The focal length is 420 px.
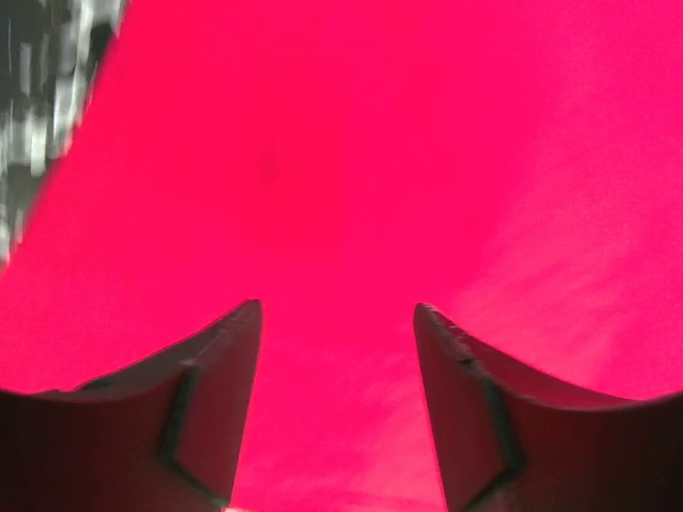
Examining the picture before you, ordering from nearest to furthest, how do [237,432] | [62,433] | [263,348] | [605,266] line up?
[62,433] < [237,432] < [263,348] < [605,266]

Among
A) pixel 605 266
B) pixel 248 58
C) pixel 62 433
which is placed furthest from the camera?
pixel 605 266

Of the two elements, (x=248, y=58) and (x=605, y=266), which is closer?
(x=248, y=58)

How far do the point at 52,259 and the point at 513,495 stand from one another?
0.679 ft

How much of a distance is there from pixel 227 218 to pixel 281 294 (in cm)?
4.9

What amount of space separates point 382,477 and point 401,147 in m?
0.203

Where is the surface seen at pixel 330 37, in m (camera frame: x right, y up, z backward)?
(-0.006, 0.107, -0.198)

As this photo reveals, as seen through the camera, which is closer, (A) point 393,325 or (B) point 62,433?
(B) point 62,433

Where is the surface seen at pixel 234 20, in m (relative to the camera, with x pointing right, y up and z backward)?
(-0.049, 0.108, -0.186)

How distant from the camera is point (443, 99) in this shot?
0.219m

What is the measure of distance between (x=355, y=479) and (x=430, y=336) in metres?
0.179

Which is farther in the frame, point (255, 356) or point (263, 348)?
point (263, 348)

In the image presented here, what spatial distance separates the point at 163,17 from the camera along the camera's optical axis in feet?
0.589

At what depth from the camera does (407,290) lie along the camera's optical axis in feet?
0.784

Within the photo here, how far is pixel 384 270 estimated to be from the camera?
0.233 metres

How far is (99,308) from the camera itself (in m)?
0.201

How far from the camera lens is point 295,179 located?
0.210 metres

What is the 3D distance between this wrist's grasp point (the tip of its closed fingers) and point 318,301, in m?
0.079

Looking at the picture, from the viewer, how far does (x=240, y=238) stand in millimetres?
210

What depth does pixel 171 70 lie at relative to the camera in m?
0.185

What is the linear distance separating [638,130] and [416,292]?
0.559 ft

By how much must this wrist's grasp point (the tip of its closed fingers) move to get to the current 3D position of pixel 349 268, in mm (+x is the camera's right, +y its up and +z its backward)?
(5, 15, -78)

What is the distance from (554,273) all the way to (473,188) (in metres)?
0.082

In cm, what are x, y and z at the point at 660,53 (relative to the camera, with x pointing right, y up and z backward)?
(18.6, 12.1, -24.2)

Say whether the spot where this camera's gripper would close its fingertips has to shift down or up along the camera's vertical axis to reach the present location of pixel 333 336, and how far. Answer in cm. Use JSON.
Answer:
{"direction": "down", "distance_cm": 2.4}

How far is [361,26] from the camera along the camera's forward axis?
0.200 meters

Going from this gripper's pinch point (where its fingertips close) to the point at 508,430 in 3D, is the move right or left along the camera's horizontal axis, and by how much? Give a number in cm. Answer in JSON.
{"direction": "right", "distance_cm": 2.9}
